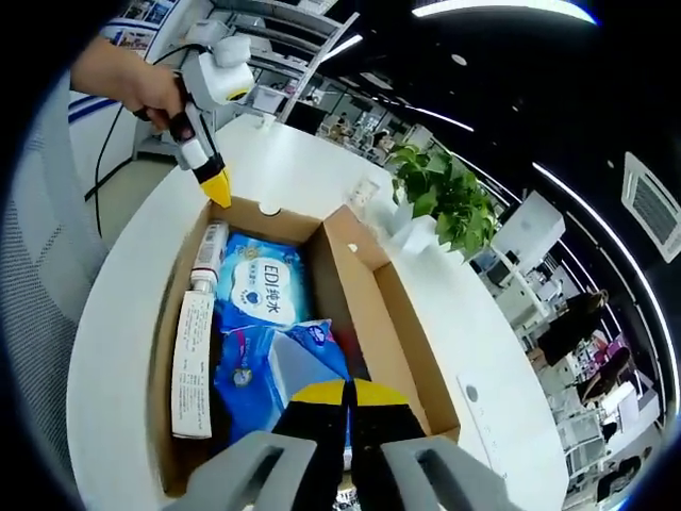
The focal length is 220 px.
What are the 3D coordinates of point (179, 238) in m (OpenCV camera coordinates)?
(-0.242, -0.051, 0.252)

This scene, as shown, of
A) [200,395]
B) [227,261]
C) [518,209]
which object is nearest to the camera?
[200,395]

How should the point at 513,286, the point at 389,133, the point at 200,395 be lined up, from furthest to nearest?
the point at 389,133 → the point at 513,286 → the point at 200,395

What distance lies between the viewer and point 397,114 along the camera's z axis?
5153 mm

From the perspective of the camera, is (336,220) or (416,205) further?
(416,205)

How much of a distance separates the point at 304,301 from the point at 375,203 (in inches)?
25.03

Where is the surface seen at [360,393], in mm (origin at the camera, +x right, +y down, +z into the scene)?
(5, 54, 92)

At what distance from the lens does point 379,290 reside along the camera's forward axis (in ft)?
1.239

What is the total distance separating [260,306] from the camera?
0.736 ft

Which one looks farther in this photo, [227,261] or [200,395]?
[227,261]

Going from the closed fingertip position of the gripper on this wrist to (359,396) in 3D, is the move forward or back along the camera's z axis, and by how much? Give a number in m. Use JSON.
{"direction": "back", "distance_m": 0.038}

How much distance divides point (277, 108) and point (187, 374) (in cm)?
231.2

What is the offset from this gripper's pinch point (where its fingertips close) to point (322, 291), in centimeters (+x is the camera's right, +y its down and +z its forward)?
(-4.1, -3.7, 12.4)

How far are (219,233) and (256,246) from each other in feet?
0.186

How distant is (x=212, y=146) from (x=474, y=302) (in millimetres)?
798

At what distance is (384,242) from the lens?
59.7cm

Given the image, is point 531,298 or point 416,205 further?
point 531,298

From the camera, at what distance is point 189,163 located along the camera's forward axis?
0.542 ft

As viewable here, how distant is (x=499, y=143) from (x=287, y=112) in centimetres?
453.3

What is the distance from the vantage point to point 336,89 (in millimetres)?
4729

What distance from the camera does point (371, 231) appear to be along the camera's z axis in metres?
0.602

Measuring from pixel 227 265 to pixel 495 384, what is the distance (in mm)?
598

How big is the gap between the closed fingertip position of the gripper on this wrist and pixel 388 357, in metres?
0.152

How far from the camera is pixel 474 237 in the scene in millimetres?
520

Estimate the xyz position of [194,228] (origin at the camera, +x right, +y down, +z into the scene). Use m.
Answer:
(-0.149, -0.045, 0.176)

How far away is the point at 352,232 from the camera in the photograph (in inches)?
13.20

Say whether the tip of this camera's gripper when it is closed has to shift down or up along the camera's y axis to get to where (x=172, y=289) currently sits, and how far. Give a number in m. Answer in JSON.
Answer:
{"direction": "up", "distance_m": 0.045}
